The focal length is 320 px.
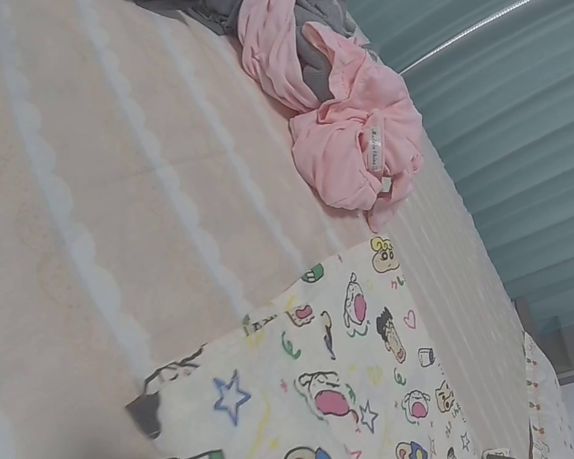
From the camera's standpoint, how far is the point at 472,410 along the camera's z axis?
403 millimetres

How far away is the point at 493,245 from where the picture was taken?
1409mm

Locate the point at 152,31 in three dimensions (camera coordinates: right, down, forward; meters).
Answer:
(-0.130, -0.194, 0.290)

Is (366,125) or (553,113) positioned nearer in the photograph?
(366,125)

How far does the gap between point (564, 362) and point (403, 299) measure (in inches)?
60.89

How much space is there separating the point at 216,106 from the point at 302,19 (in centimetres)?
16.3

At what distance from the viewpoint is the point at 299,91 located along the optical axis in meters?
0.36

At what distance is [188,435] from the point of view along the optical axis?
134mm

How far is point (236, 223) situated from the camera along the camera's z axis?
250 mm

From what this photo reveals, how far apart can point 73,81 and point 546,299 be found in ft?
6.31

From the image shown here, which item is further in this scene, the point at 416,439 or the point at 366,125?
the point at 366,125

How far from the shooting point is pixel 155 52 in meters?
0.28

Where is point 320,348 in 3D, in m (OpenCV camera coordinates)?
(0.024, 0.087, 0.227)

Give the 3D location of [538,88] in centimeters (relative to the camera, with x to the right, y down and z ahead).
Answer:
(103.3, -66.6, 112.0)

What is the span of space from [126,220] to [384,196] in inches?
11.40

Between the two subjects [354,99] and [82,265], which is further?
[354,99]

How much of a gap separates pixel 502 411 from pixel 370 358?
513 mm

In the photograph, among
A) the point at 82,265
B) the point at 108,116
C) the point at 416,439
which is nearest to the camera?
the point at 82,265

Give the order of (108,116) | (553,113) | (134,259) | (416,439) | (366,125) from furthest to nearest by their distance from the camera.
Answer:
(553,113) > (366,125) > (416,439) > (108,116) > (134,259)

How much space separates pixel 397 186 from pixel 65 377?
1.177 ft

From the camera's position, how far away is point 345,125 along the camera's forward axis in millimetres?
346

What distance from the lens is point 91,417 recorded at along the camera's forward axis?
11.8cm

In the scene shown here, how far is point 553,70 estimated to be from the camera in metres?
1.06
